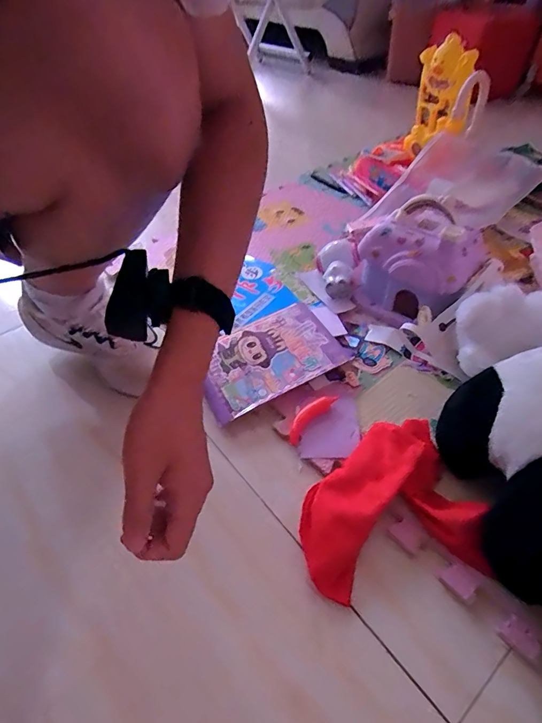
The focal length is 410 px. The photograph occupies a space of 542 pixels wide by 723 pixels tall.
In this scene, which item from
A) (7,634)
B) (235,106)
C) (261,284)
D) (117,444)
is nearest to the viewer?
(235,106)

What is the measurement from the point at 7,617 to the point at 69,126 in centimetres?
46.7

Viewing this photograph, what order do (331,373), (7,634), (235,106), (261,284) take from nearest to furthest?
(235,106)
(7,634)
(331,373)
(261,284)

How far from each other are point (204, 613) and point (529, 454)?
0.363 m

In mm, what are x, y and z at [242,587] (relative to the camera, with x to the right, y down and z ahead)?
(-30, 244, 438)

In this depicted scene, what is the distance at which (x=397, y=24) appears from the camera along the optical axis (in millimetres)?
1933

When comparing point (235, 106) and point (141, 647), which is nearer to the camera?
point (235, 106)

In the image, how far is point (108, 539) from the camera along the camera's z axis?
474 mm

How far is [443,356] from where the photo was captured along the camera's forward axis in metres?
0.606

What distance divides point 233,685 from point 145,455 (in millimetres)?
271

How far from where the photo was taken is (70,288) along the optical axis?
53.2 cm

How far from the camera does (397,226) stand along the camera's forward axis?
24.92 inches

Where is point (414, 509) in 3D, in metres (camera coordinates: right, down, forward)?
(0.163, 0.168, 0.460)

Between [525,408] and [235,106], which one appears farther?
[525,408]

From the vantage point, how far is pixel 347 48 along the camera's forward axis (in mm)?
2036

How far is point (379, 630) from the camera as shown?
0.400 meters

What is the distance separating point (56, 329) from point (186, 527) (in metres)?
0.419

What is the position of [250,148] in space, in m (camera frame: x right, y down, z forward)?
(-0.017, -0.185, 0.353)

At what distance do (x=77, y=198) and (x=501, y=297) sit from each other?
50.8cm

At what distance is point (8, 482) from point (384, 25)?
8.109ft

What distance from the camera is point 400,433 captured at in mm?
501

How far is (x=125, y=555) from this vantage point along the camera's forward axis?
1.526ft

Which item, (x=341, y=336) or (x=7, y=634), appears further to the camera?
(x=341, y=336)
